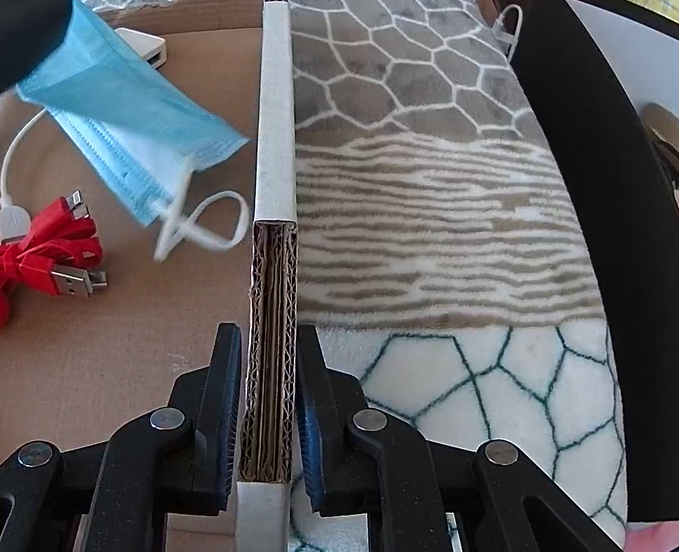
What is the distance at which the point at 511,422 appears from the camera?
142 mm

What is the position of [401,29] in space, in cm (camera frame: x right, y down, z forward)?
(4.2, -14.3, 22.5)

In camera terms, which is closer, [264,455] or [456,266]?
[264,455]

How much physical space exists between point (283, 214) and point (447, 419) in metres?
0.093

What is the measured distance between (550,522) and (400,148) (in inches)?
6.32

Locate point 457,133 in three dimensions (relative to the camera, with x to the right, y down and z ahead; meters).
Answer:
(0.058, -0.066, 0.194)

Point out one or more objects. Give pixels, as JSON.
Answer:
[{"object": "white cable", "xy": [4, 172]}]

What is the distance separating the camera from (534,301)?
162mm

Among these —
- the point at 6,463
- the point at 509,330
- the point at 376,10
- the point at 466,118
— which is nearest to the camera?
the point at 6,463

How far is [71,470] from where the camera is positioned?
0.211 ft

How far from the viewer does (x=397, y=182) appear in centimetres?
17.8

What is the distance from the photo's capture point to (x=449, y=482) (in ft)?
0.245

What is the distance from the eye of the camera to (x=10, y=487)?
52 millimetres

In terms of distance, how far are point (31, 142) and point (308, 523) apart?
20.9 cm

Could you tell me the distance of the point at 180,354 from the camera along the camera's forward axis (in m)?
0.138

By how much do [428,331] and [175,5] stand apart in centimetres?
20.8

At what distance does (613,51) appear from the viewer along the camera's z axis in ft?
0.904

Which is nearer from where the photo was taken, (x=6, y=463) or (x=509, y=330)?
(x=6, y=463)
